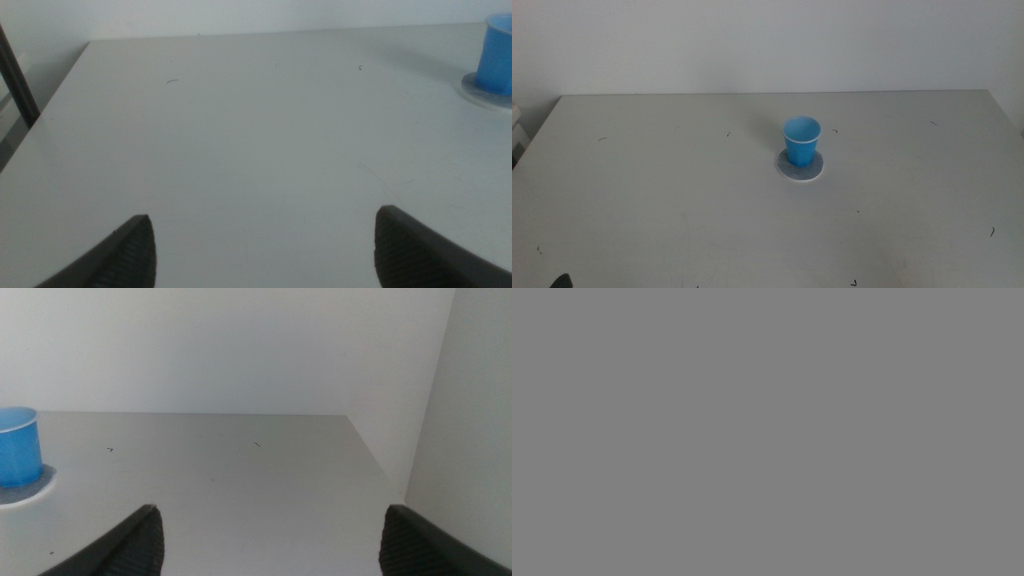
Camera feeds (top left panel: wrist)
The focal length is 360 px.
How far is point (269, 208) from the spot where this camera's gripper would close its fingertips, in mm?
185

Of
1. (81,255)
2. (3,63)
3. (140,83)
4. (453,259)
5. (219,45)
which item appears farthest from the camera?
(219,45)

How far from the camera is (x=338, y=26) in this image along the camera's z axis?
0.626 meters

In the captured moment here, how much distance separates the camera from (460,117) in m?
0.413

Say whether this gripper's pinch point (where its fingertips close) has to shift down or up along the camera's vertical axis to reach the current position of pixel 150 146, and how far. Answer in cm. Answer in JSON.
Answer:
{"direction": "up", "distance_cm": 2.8}

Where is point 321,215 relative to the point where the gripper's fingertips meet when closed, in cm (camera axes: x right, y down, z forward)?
(5.0, 2.7, 17.8)

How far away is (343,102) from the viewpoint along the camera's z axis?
443mm

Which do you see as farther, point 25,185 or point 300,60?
point 300,60

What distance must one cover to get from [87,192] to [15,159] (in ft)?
0.343

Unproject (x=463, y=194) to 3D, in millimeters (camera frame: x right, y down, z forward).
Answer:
(179, 44, 313)

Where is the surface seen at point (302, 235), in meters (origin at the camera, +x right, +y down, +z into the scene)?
(0.036, 0.071, 0.280)

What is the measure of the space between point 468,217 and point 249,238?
0.580 feet

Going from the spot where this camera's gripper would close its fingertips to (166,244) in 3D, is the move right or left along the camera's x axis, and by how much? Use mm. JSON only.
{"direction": "left", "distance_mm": 71}

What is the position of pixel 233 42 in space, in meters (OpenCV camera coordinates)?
(-0.036, -0.170, 0.602)

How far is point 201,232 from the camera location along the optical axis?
0.284 meters

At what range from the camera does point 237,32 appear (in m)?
0.619

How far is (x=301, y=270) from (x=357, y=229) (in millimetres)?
60

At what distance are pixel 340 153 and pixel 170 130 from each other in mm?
186

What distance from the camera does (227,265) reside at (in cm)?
25.9

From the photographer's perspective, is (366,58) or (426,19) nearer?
(366,58)

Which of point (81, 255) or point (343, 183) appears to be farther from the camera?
point (343, 183)

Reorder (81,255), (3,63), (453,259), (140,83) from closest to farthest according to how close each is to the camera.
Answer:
(453,259) < (81,255) < (3,63) < (140,83)

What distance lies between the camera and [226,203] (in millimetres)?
309

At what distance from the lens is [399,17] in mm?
622

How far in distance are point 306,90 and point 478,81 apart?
0.209 m

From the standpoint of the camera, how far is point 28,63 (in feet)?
1.998

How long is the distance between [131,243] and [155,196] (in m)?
0.224
